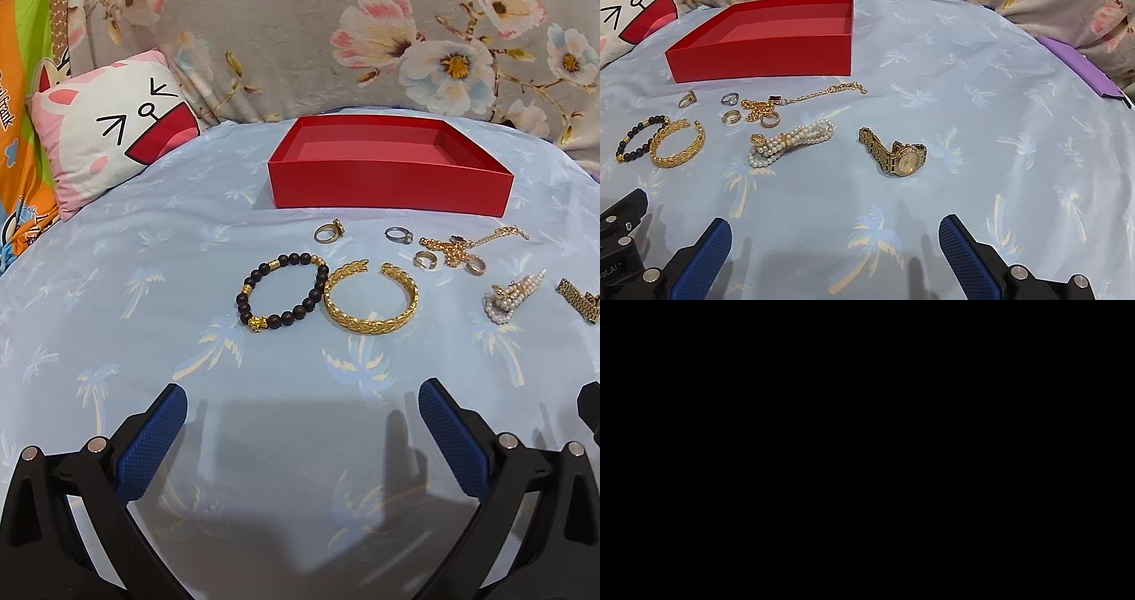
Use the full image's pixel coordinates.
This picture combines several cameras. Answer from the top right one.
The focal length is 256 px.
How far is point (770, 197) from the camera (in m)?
0.16
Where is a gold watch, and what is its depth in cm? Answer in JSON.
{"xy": [895, 152], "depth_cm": 17.4}
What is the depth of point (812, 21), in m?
0.43
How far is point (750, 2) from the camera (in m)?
0.42
